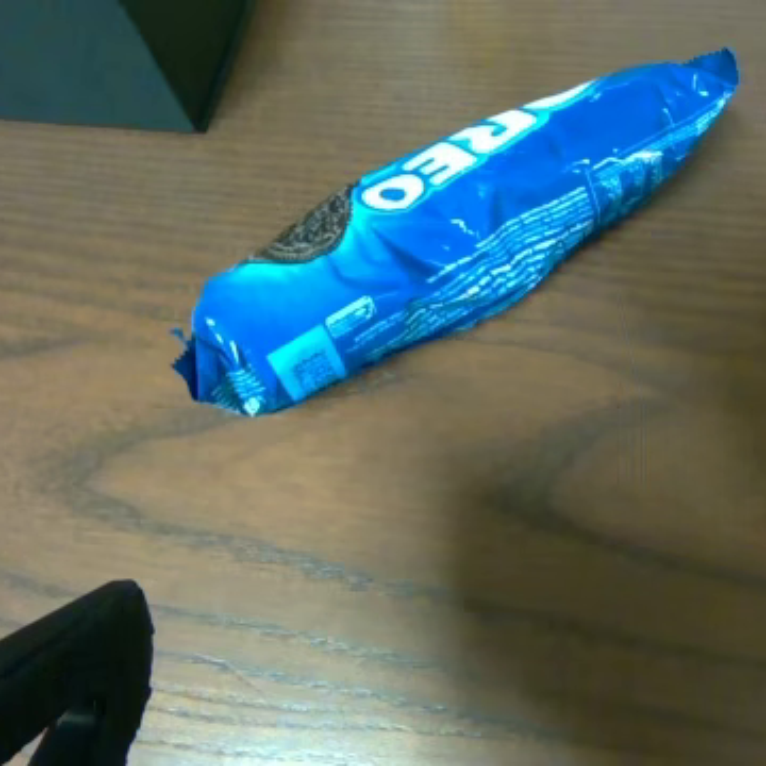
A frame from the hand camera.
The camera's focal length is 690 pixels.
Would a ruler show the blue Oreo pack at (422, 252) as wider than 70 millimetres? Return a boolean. false
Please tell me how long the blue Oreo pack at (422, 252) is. about 173 millimetres
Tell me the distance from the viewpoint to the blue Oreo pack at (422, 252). about 192 millimetres
